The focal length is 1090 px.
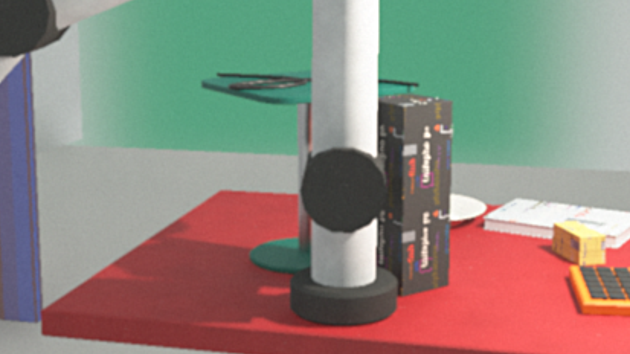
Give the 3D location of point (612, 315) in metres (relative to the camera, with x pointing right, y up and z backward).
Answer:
(0.305, -0.141, -1.131)

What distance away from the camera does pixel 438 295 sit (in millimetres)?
1198

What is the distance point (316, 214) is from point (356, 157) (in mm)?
69

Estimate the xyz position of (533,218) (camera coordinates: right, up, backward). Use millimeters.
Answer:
(289, -55, -1455)

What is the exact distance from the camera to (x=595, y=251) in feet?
4.276

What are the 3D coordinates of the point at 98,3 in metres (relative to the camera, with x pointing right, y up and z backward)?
(-0.207, 0.166, -1.037)

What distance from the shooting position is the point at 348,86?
1.071 metres

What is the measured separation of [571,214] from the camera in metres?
1.479

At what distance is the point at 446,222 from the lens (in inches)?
47.63

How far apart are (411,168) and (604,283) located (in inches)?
9.58

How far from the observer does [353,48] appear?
1.064 meters

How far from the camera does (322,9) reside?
1.064 metres

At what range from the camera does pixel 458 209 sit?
1540 mm

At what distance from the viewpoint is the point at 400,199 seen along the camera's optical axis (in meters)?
1.171
